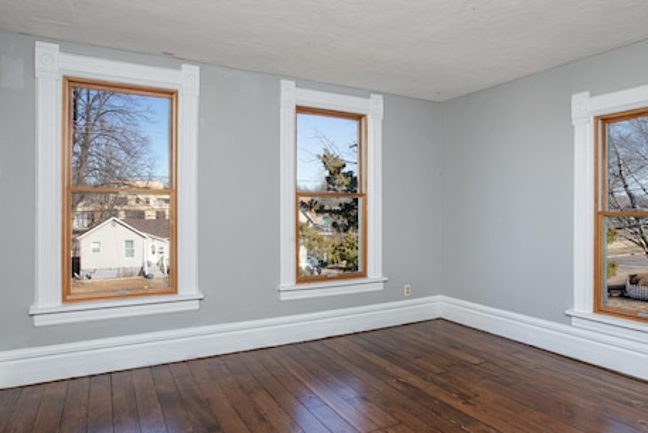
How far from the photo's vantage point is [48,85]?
3.59 meters

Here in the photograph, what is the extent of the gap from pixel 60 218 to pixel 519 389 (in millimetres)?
3743

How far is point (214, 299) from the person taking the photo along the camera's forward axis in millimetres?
4221

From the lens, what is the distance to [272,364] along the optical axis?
3948 millimetres

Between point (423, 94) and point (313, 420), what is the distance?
3659 millimetres

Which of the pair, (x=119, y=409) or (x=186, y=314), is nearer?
(x=119, y=409)

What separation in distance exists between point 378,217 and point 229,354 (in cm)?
208

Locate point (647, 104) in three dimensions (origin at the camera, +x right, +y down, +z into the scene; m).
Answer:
(2.53, -0.88, 3.36)

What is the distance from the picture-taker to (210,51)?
150 inches

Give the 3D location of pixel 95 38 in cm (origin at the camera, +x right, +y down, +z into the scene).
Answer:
(-177, -138, 358)

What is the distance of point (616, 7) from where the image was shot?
2812 millimetres

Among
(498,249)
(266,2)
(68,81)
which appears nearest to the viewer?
(266,2)

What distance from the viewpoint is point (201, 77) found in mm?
4112

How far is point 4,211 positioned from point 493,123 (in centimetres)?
447

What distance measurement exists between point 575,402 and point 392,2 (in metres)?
2.96

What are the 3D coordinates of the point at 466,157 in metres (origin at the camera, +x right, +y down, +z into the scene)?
(1.64, -0.68, 5.08)

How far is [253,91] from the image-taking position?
14.2 feet

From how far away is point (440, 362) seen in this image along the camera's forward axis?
12.8 feet

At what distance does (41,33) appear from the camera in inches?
137

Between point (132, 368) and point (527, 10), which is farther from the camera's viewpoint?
point (132, 368)

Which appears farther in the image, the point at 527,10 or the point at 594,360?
the point at 594,360

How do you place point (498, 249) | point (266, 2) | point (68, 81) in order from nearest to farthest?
point (266, 2) → point (68, 81) → point (498, 249)

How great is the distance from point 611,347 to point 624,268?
0.66 m
